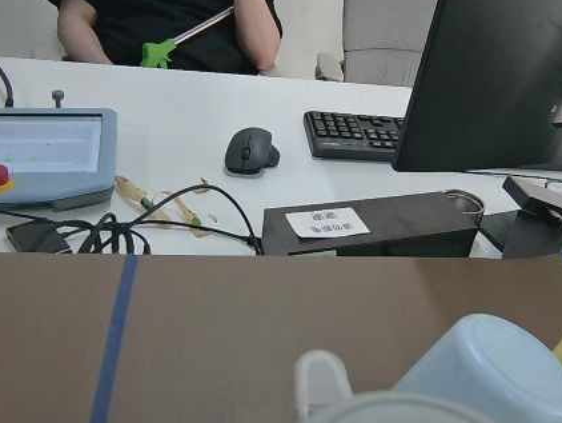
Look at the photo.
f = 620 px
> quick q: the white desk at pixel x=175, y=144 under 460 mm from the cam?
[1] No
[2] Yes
[1] No
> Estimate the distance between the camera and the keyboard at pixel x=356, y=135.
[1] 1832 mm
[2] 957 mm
[2] 957 mm
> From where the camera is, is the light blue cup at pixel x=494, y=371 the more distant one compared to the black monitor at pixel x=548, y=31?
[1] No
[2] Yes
[1] No
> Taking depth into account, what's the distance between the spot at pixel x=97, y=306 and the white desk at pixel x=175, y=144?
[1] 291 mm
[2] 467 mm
[2] 467 mm
